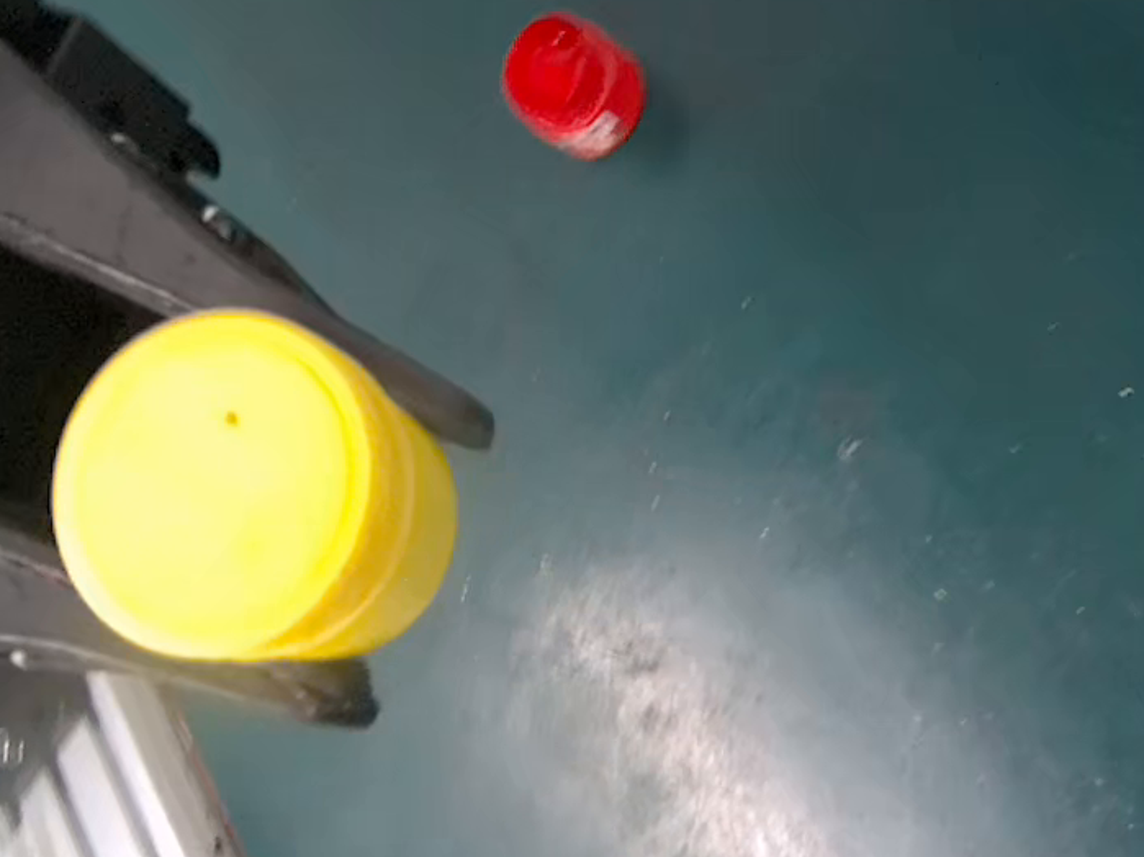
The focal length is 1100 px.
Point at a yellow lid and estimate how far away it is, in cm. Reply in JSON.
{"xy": [223, 444], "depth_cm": 10.9}
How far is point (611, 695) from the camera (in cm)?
33.2
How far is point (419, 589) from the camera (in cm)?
12.2
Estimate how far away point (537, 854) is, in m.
0.337
